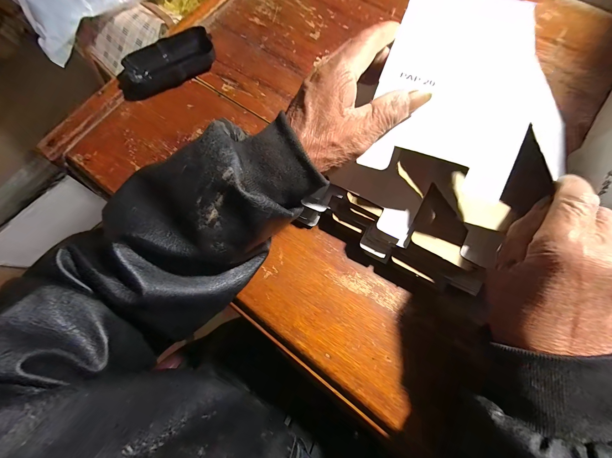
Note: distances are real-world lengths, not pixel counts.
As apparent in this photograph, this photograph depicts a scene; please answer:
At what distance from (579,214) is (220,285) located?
0.267 meters

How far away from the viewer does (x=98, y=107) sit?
0.321 metres

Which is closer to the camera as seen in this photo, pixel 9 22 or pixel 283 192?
pixel 283 192

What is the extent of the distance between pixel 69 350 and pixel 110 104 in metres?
0.292

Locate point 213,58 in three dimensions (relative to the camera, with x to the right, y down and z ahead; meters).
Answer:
(-0.117, -0.217, 0.328)

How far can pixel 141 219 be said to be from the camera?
0.678ft

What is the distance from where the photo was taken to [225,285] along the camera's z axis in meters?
0.242

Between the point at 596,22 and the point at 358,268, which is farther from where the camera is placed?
the point at 596,22

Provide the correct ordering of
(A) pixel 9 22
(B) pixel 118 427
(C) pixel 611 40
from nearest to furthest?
(B) pixel 118 427 < (C) pixel 611 40 < (A) pixel 9 22

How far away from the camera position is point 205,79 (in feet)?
1.110

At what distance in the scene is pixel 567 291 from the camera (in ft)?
0.493

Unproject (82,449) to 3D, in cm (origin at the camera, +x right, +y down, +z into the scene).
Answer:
(-13.2, 13.0, 15.3)

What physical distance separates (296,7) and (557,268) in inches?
17.36

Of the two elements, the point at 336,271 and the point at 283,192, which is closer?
the point at 283,192

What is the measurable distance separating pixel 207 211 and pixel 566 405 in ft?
0.832

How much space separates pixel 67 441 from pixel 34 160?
35.80 inches

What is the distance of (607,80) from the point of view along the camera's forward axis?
318mm

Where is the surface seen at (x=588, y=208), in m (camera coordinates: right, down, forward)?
(0.174, -0.012, 0.160)

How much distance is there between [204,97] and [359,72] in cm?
23.2

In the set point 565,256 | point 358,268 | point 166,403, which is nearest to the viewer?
point 565,256

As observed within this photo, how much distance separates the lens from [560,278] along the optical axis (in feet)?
0.496

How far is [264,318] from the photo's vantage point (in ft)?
0.857

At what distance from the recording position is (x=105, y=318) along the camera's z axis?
0.690ft
